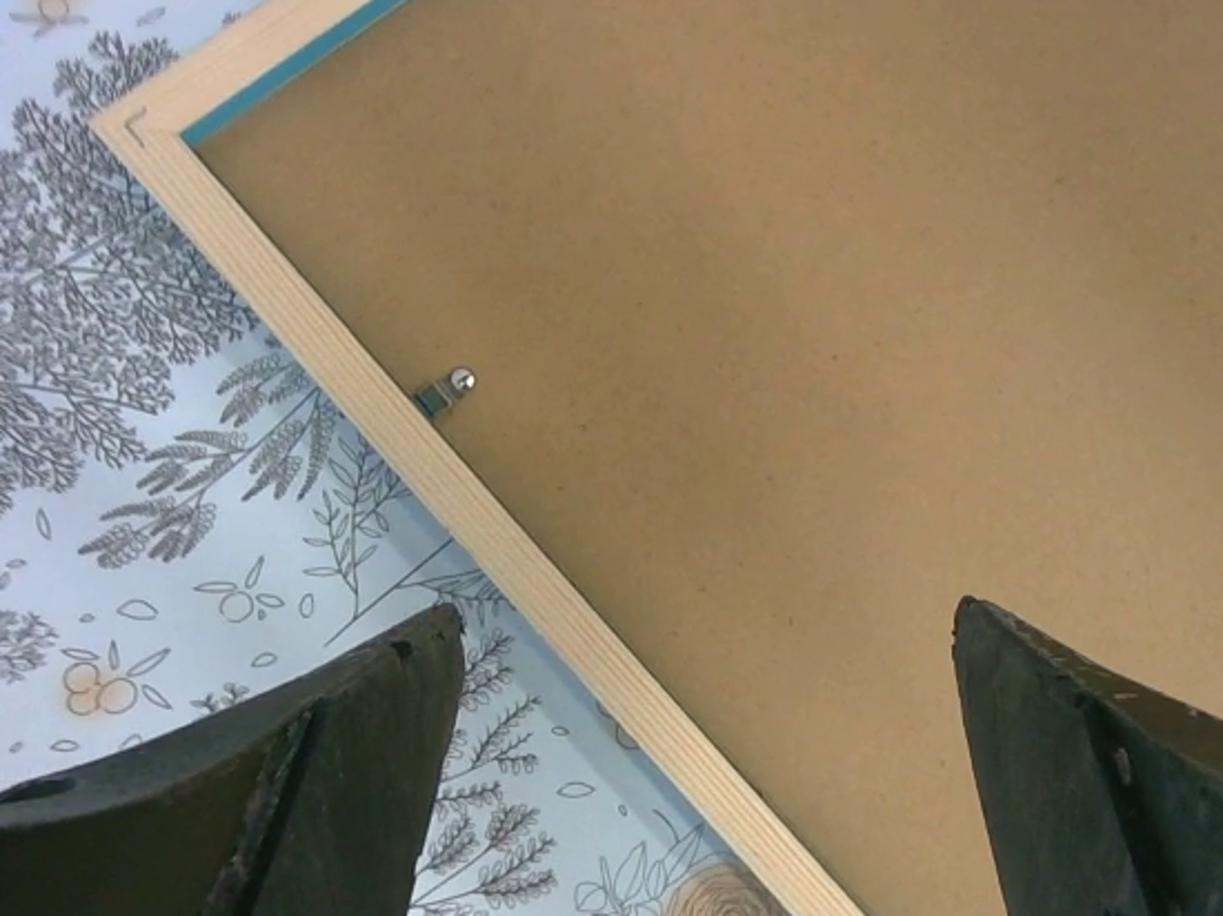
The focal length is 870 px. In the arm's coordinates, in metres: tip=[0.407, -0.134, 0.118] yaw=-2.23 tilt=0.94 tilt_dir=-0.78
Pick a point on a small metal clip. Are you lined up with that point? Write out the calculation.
Small metal clip: pixel (461, 381)
Where the gripper would land if it went straight down: (654, 609)
Gap right in the image ≈ -0.053 m
Gap up in the image ≈ 0.062 m
Image right, in the arm's axes = (cos(yaw), sin(yaw)) = (cos(-2.23), sin(-2.23)) = (-0.612, -0.790)
Image up, in the arm's axes = (-sin(yaw), cos(yaw)) = (0.790, -0.612)
Move = gap right × image right + gap up × image up = -0.053 × (-0.612, -0.790) + 0.062 × (0.790, -0.612) = (0.081, 0.004) m
Target = tip + move = (0.407, -0.134) + (0.081, 0.004) = (0.488, -0.130) m
Distance to move = √(0.081² + 0.004²) = 0.081 m
Lined up (within 0.02 m)? 0.081 ≥ 0.02, so no
